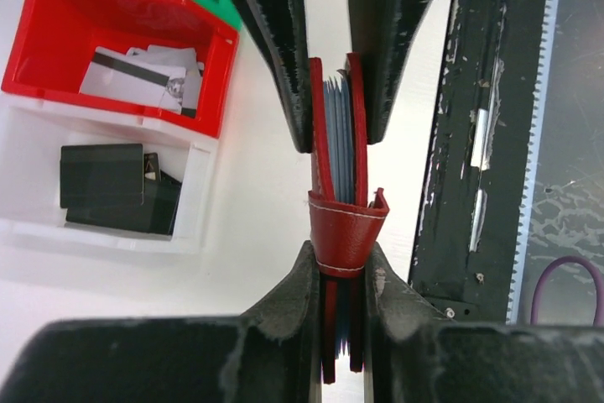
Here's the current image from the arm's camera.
(1) Should a planner that only sees the right half of the picture be able to grasp the red bin located at column 39, row 34?
A. yes B. no
Solution: B
(2) Compared with the right side of the image, does the left side show more or less of the red bin located at column 39, row 34?
A. more B. less
Solution: A
